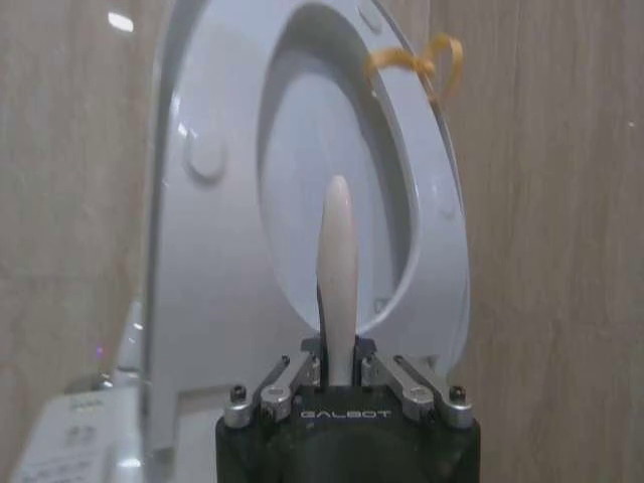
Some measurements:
**How much farther from the viewer is pixel <603, 70> than pixel <234, 343>? Tell me briefly.**
9.7 inches behind.

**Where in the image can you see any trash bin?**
I can't find the trash bin in this picture.

